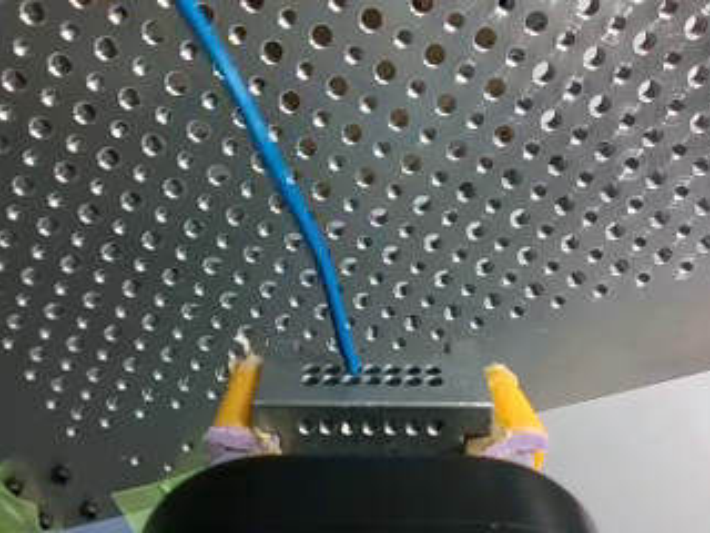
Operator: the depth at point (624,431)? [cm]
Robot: 36.6 cm.
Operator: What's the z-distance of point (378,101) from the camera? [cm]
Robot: Roughly 27.3 cm from the viewpoint.
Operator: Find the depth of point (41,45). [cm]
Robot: I'd say 26.1 cm.
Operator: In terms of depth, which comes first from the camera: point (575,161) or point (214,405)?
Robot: Point (575,161), I think.
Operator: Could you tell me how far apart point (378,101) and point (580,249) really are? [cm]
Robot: 11.7 cm
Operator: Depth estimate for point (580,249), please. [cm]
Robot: It's about 30.8 cm away.
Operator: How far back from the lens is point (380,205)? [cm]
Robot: Somewhere near 29.6 cm.
